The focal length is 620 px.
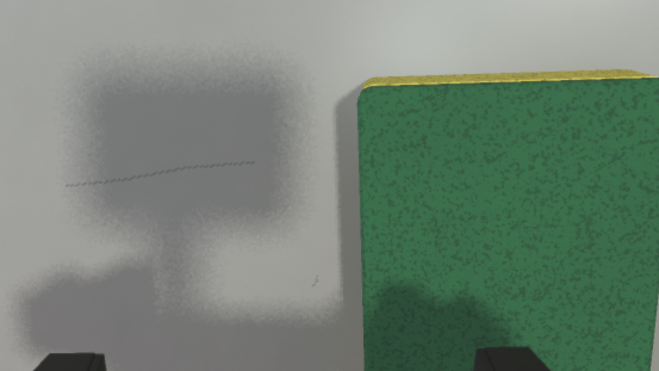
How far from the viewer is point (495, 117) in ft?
0.47

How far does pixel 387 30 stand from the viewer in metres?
0.17

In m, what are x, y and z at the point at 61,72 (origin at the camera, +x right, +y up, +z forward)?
(-0.080, 0.034, 0.181)

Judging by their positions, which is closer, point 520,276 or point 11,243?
point 520,276

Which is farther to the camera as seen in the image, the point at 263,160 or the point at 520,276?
the point at 263,160

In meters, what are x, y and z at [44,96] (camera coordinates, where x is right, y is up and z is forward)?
(-0.086, 0.027, 0.183)

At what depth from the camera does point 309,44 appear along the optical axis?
0.561 feet

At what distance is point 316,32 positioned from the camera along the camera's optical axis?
0.557 feet

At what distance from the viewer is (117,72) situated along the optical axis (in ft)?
0.59

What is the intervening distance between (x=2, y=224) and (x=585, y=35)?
0.18 metres

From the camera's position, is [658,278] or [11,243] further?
[11,243]

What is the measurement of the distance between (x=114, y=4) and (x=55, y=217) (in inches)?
2.77

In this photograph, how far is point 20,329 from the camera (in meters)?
0.21

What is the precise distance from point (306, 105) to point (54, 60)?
77mm

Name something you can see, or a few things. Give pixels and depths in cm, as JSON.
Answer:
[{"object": "sponge", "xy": [513, 223], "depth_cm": 15.1}]

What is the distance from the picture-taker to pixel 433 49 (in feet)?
0.55

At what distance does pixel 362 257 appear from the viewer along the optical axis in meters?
0.16
